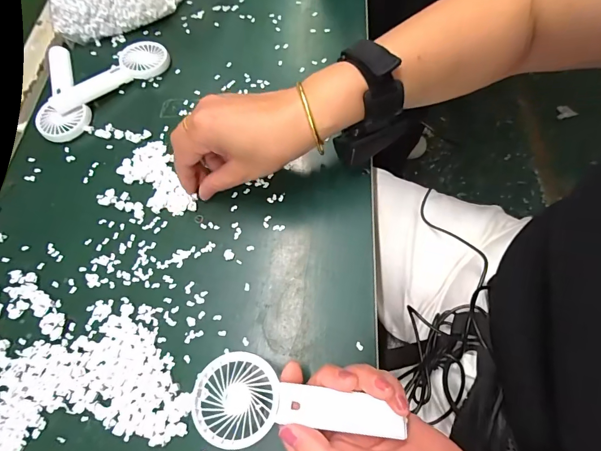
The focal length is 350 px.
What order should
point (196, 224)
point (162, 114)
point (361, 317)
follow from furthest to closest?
point (162, 114) → point (196, 224) → point (361, 317)

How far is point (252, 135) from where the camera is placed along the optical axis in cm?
27.1

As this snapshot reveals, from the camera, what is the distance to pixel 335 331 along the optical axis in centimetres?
29.5

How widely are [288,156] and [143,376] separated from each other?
21.6cm

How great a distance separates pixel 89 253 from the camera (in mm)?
337

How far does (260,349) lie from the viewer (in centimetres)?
29.2

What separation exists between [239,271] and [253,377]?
100 mm

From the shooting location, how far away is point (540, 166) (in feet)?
3.929

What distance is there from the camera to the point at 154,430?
0.270 m

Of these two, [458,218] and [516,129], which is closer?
[458,218]

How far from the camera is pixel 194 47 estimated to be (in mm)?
439

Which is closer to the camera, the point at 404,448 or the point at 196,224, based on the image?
the point at 404,448

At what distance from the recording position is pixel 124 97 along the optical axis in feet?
1.360

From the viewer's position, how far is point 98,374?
289 mm

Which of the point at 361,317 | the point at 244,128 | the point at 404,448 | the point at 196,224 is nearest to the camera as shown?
the point at 404,448

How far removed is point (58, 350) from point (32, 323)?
39mm

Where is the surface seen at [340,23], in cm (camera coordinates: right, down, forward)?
(5.1, -25.5, 44.1)

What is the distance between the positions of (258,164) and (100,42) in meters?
0.336

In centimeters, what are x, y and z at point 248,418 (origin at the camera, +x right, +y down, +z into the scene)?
(-3.5, 13.1, 23.7)

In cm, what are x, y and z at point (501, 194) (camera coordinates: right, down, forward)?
(67.1, -10.4, 116.2)

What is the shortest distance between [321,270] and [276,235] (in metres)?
0.054

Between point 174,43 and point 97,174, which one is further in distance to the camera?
point 174,43

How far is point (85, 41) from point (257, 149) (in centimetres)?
34.1
